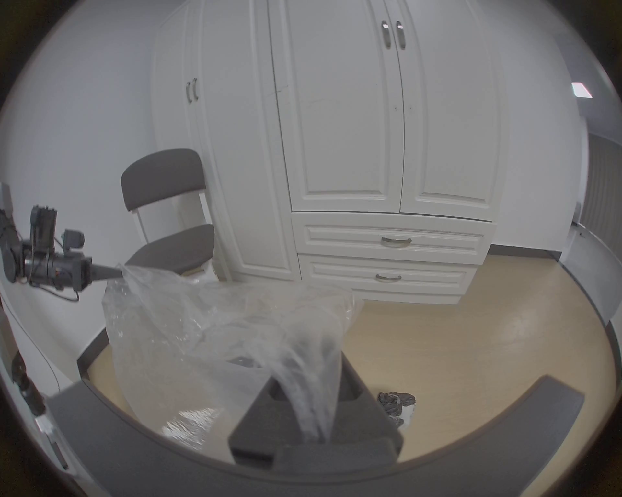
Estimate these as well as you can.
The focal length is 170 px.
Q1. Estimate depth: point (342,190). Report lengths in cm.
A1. 55.4cm

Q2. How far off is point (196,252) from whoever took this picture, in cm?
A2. 42.6cm

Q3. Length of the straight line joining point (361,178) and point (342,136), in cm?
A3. 14.8cm

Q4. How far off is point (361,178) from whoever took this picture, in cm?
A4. 51.7cm

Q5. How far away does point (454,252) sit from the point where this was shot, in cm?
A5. 51.9cm

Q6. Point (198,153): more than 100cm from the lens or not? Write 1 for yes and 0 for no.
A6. 0

